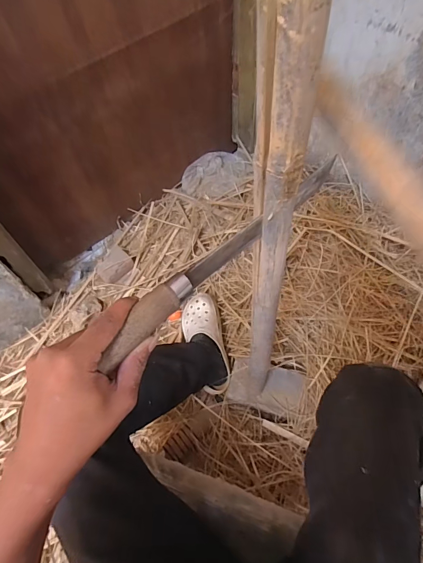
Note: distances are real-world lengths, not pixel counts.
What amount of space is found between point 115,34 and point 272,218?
27.65 inches

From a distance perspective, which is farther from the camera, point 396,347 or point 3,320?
point 3,320

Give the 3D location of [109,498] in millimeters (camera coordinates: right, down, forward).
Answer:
(-138, 292, 471)

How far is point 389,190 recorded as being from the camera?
1.008 ft

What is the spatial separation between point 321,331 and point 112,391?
0.70m

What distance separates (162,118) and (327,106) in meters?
0.47

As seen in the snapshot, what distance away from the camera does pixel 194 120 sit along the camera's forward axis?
1.09 m

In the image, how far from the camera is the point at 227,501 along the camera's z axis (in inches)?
22.10

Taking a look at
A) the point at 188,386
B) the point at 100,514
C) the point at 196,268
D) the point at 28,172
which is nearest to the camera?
the point at 196,268

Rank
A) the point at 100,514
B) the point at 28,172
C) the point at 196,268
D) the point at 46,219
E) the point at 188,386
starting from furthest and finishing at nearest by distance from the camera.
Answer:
the point at 46,219 → the point at 28,172 → the point at 188,386 → the point at 100,514 → the point at 196,268

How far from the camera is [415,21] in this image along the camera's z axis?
2.347 ft

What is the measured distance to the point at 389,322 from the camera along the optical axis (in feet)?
2.74

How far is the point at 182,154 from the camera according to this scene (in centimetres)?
115.8

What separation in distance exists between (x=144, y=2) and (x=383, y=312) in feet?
2.97

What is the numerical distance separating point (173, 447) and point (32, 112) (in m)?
0.81

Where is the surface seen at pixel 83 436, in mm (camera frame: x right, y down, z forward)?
(-92, 112, 252)

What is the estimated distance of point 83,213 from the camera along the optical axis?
3.474 ft

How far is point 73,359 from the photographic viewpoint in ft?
0.83

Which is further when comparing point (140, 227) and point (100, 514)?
point (140, 227)

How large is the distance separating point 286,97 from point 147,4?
74.8cm

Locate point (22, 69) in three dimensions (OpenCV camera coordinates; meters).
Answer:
(-0.383, -0.429, 0.708)

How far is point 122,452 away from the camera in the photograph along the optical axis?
0.54 meters

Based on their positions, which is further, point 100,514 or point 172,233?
point 172,233
